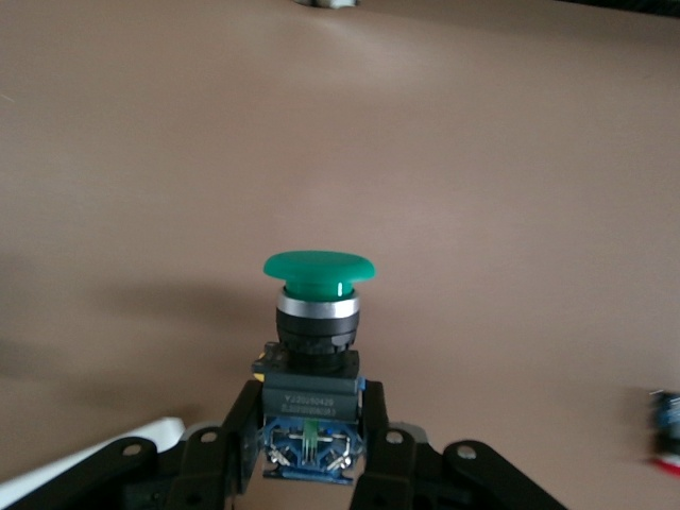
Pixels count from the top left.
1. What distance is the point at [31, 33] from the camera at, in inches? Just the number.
17.6
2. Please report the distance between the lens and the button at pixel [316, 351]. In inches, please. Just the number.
5.8
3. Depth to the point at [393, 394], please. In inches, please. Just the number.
17.0
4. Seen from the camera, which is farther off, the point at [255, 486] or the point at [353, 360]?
point at [255, 486]
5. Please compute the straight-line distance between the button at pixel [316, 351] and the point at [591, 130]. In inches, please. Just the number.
16.7
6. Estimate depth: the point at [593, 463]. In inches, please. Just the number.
16.7
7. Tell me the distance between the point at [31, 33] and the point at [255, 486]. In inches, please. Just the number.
21.6
